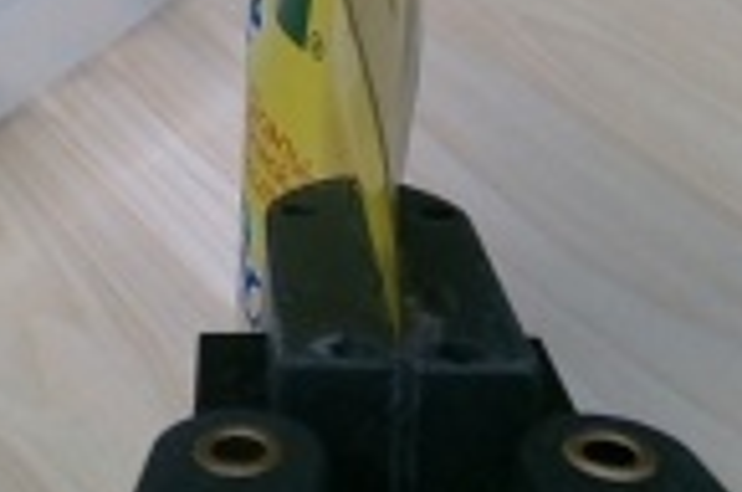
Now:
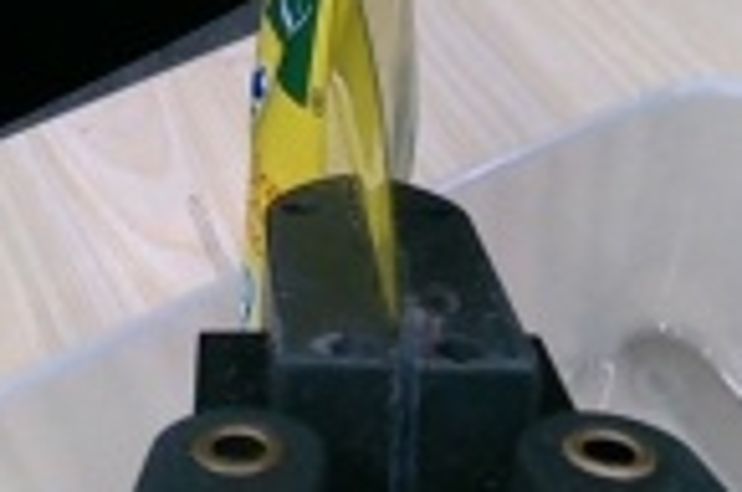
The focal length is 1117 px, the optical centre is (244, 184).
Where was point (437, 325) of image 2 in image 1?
on the gripper
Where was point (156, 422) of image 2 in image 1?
out of view
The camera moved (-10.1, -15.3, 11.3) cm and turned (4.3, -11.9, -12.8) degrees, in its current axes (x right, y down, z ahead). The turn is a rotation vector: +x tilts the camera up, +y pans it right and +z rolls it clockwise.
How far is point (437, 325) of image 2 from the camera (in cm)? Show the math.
In image 1: it moves with the camera, so can't triangulate
Estimated depth ≈ 8.3 cm
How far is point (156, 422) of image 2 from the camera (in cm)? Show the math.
In image 1: out of view, so can't triangulate
Estimated depth ≈ 26.4 cm
